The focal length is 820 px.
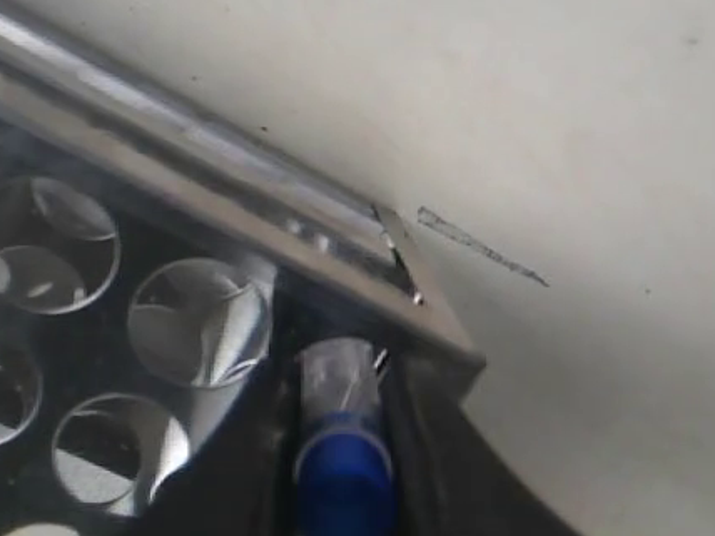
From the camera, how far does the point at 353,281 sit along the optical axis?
13.5 centimetres

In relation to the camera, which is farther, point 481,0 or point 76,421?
point 481,0

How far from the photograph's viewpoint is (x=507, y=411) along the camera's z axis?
0.242 m

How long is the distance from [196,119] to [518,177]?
0.283ft

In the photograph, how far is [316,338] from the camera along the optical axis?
0.132 m

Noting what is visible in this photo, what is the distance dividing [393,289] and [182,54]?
0.096 meters

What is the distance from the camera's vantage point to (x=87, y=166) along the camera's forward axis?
0.394 ft

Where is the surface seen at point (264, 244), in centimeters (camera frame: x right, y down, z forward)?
(-1.4, -0.4, 12.8)

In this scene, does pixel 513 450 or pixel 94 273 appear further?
pixel 513 450

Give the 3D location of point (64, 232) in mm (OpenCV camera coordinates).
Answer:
(-45, -5, 125)

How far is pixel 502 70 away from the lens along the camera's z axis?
21.0 cm

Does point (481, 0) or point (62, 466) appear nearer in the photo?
point (62, 466)

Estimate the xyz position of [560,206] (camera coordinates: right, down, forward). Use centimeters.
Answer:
(5.5, -1.7, 22.4)

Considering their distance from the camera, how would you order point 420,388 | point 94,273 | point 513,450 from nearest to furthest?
1. point 420,388
2. point 94,273
3. point 513,450

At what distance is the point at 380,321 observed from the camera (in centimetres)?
13.2

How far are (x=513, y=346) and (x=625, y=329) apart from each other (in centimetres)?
3.2

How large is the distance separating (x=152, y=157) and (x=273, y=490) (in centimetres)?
6.7

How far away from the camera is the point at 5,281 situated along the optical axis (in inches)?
4.99

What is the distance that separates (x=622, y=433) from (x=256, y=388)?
0.562 feet

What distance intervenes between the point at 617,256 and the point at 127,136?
146mm

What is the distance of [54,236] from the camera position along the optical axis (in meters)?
0.125

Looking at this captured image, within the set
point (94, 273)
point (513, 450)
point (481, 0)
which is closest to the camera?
point (94, 273)

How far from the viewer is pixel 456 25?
0.205 meters
